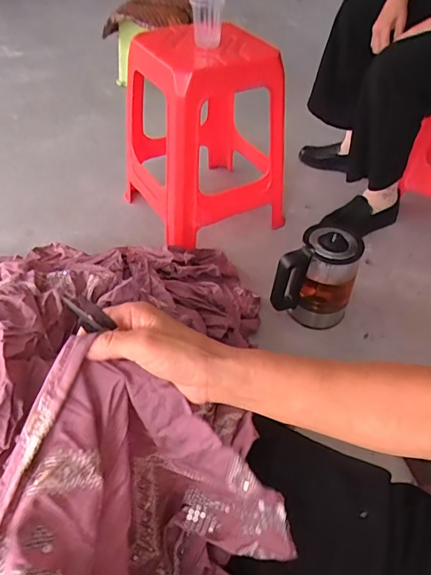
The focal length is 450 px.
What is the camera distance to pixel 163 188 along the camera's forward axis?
1.032 m

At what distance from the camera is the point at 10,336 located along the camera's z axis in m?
0.514

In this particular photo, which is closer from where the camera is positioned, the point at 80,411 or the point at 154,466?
the point at 80,411

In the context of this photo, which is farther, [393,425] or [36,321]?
[36,321]

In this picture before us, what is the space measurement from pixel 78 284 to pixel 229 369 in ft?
1.542

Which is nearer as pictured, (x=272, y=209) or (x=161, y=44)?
(x=161, y=44)

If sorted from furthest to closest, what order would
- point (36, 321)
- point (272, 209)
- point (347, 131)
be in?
point (347, 131)
point (272, 209)
point (36, 321)

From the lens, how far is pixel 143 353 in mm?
311

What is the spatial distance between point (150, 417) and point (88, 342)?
7.4 cm

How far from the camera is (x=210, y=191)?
57.64 inches

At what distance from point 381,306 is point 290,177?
550 millimetres

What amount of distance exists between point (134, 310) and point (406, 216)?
1.116 meters

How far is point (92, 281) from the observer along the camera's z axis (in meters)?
0.726

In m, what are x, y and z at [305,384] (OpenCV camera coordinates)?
(0.066, 0.071, 0.330)

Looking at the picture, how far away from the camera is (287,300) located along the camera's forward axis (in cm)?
95.2

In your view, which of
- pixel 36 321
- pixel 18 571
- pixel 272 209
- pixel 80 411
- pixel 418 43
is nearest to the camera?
pixel 18 571

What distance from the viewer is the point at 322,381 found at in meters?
0.332

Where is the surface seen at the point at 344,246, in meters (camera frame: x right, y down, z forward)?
(0.248, -0.079, 0.865)

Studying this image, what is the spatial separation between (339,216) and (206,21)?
0.566m

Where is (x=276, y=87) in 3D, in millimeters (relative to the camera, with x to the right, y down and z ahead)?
(129, -422, 946)

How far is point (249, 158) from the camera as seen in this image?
1304 millimetres

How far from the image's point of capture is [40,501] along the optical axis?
276mm

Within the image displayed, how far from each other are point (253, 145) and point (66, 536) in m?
1.097
